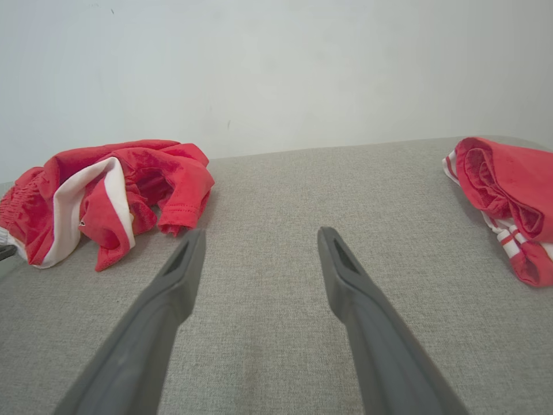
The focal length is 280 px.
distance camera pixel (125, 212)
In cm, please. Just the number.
22.5
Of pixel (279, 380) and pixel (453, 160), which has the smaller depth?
pixel (279, 380)
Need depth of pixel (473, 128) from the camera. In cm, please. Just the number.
58.3
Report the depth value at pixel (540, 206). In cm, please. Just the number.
19.1
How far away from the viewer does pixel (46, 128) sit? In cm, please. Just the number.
66.1
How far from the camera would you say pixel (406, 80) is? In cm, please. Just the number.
54.3
